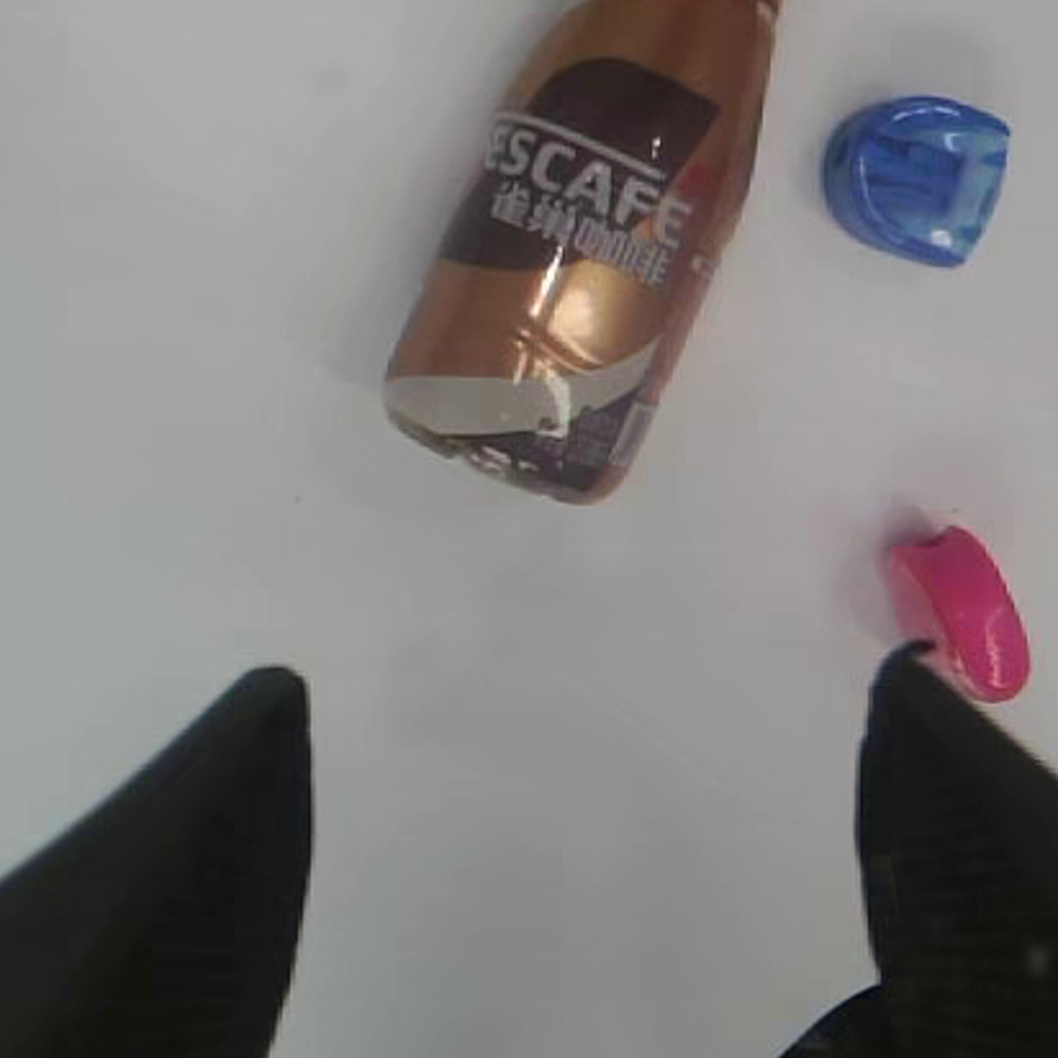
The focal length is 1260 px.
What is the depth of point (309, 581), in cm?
30.9
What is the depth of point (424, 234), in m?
0.298
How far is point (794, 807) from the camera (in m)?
0.336
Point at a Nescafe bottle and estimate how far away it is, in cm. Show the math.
Position in the image: (589, 234)
Edge pixels: (505, 96), (746, 200)
Span in the image = sqrt((746 - 505)**2 + (200 - 96)**2) = 262 px
Actual span ~ 5.4 cm
Depth = focal length * actual span / span in the image = 1260 * 5.4 / 262 = 26.0 cm
